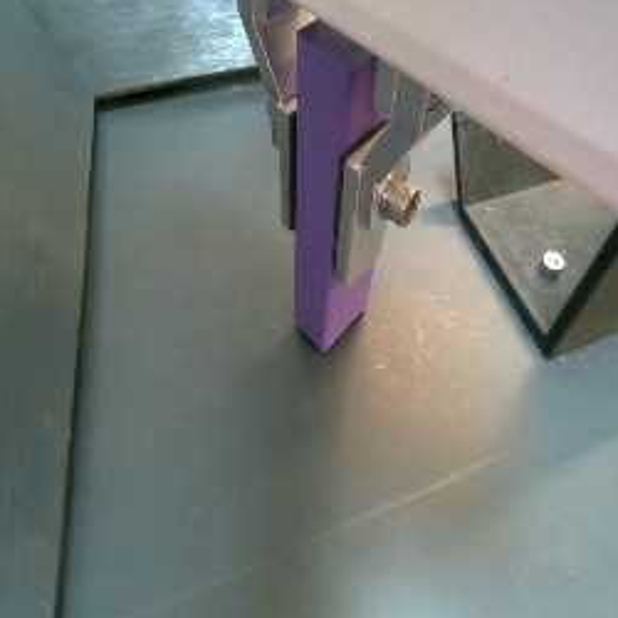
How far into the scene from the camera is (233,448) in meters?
0.158

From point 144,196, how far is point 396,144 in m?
0.179

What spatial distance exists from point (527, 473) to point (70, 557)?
6.92 inches

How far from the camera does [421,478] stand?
153mm

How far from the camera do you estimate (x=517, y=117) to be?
6.1 cm

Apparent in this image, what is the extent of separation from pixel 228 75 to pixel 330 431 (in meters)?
0.223

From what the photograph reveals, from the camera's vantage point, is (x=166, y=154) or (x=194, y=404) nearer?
(x=194, y=404)

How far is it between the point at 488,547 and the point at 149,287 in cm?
17.5

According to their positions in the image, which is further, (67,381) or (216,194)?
(216,194)

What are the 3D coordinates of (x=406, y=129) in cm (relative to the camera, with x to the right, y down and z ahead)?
(2.4, -3.4, 9.7)

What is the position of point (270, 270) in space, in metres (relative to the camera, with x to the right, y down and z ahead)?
(-0.020, -0.015, 0.205)

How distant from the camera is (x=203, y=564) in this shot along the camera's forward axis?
0.137 m

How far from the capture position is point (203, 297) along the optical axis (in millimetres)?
195

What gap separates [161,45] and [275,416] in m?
0.227

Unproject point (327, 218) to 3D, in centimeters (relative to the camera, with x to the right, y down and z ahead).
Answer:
(0.6, -2.4, 13.6)

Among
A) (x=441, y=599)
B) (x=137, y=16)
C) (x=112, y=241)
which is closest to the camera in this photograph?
(x=441, y=599)

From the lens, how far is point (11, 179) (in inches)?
7.14

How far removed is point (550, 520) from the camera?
146 millimetres

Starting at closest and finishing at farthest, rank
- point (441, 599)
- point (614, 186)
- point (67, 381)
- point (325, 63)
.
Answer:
point (614, 186) → point (325, 63) → point (441, 599) → point (67, 381)

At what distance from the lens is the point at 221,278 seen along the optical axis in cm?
20.1

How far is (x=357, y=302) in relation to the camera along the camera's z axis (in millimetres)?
182

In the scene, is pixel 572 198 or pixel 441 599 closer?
pixel 441 599

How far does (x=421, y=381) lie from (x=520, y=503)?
2.01 inches
